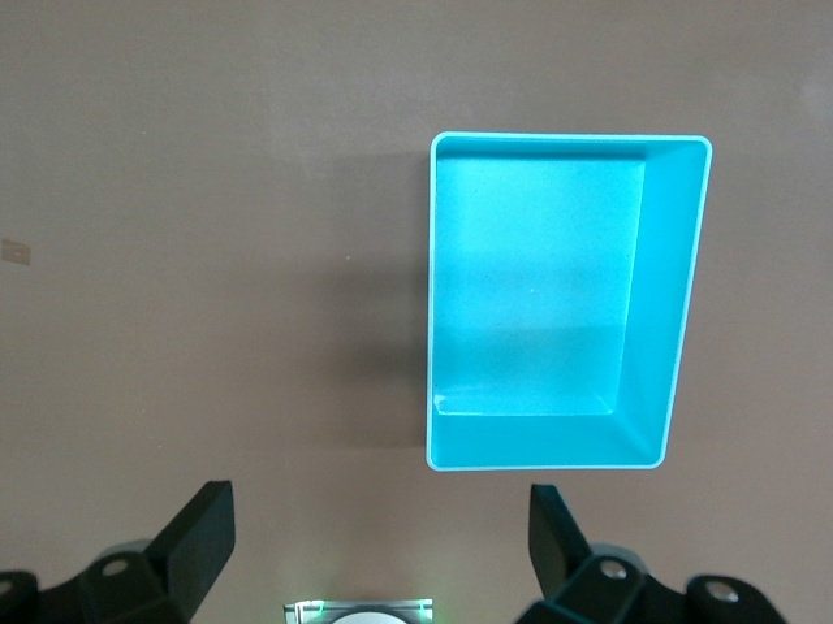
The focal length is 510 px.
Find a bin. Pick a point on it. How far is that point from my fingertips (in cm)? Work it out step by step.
Where the fingertips would meet: pixel (386, 497), depth ≈ 16.4 cm
Bin: pixel (667, 293), depth ≈ 48.8 cm
Forward = object depth - fingertip depth = 48.8 - 16.4 = 32.4 cm
Right of the fingertips ≈ 25.2 cm
Down from the fingertips ≈ -8.0 cm
Distance = √(forward² + right² + down²) = √(32.4² + 25.2² + (-8.0)²) = 41.8 cm
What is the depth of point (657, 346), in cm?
50.4
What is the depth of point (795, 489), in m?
0.635
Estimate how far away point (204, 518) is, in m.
0.129
